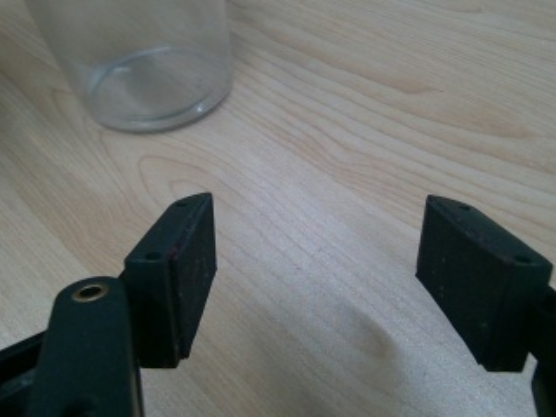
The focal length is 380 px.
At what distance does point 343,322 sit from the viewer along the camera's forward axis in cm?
12.1

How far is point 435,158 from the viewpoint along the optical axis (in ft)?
0.535

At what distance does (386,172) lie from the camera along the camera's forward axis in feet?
0.521

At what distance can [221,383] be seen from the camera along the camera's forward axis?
4.38 inches

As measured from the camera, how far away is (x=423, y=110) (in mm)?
182

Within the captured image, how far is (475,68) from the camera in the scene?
7.97 inches

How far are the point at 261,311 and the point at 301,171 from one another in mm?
64

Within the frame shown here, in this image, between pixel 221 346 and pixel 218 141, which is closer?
pixel 221 346

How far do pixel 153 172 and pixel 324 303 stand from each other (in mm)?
90

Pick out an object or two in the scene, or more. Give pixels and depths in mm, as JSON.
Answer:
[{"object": "jar", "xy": [146, 65], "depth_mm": 152}]

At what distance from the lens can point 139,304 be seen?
0.070m

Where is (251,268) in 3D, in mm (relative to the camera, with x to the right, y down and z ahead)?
(-9, 21, 133)

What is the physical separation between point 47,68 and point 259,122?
5.04 inches

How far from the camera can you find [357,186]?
0.155m

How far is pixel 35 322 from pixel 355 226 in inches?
4.49

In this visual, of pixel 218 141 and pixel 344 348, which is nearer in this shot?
pixel 344 348

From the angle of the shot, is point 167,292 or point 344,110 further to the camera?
point 344,110

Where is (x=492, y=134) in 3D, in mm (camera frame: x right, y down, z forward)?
(99, -34, 172)
